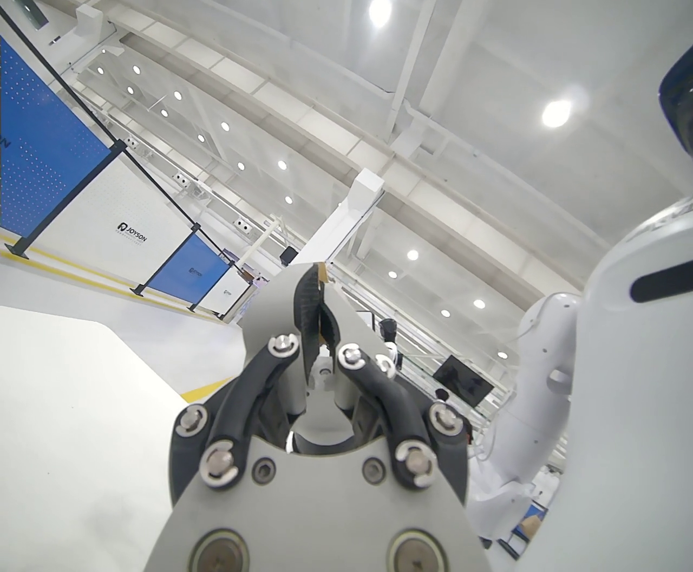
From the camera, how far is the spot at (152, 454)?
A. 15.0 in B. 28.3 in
A

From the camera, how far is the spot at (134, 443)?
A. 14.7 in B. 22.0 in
A

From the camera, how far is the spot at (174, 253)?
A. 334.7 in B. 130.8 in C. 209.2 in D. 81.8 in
B

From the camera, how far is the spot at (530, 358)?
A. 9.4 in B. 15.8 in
B

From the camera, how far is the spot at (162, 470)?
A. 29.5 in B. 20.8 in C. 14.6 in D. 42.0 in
C

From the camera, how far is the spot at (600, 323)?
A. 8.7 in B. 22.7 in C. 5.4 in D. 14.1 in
A

